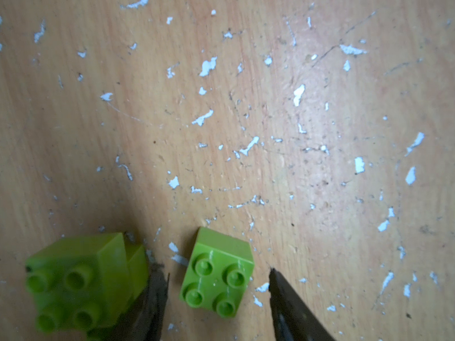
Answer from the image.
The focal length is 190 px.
<question>Compute the left/right, up/down and forward/back components of the move to the lime green studded plastic brick @ (219, 270), in the hand frame. Report lengths in cm.</question>
<answer>right by 0.3 centimeters, up by 0.5 centimeters, forward by 0.2 centimeters</answer>
